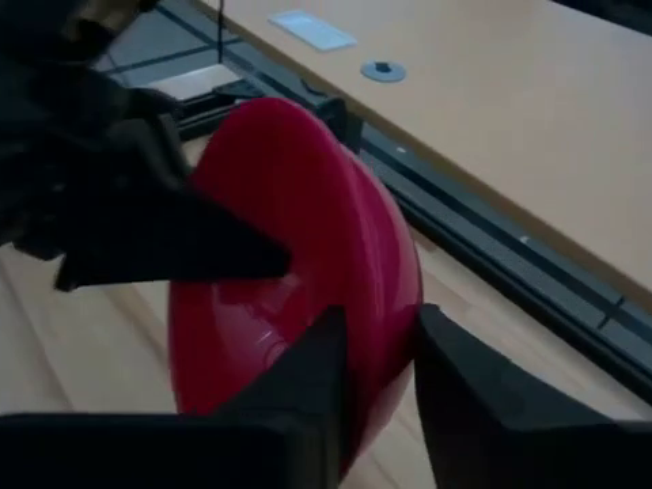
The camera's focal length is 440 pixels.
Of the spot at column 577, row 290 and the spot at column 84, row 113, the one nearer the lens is the spot at column 84, row 113.
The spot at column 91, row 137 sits 5 in from the camera.
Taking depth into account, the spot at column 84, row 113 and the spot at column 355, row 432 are 5 in apart.
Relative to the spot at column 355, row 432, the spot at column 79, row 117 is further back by 2 in.
